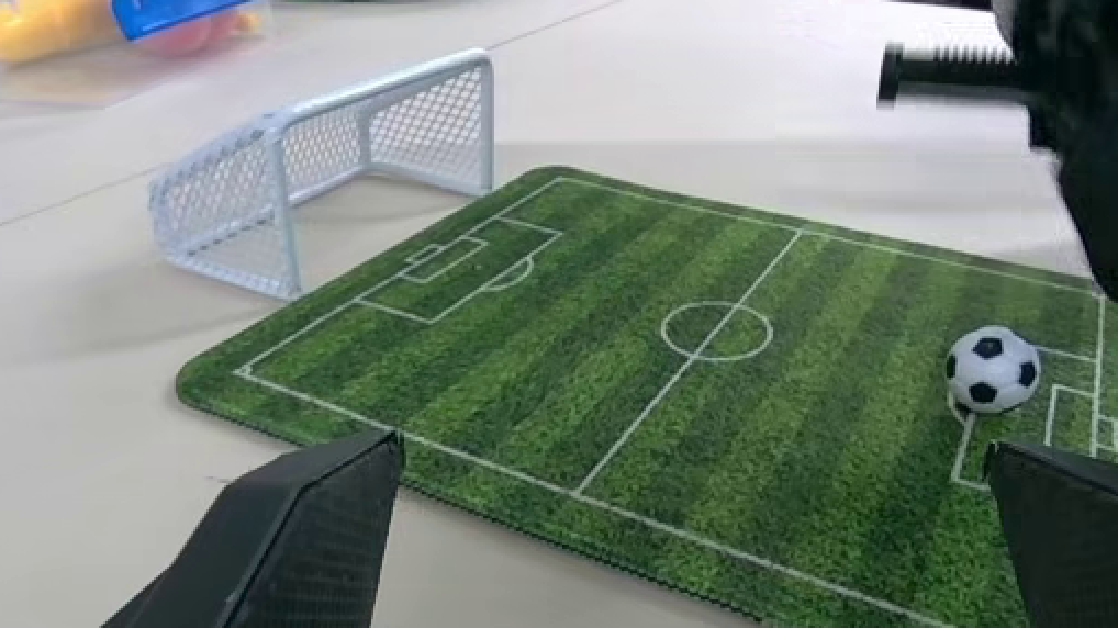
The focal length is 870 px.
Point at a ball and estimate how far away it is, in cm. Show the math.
Pixel: (993, 365)
Edge pixels: (947, 379), (1040, 361)
Size in the image = sqrt((1040 - 947)**2 + (379 - 361)**2) = 95 px
True size ~ 2.4 cm
Depth = focal length * true size / size in the image = 870 * 2.4 / 95 = 22.0 cm
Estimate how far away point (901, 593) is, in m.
0.17
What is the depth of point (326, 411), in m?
0.22
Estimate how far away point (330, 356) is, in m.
0.24
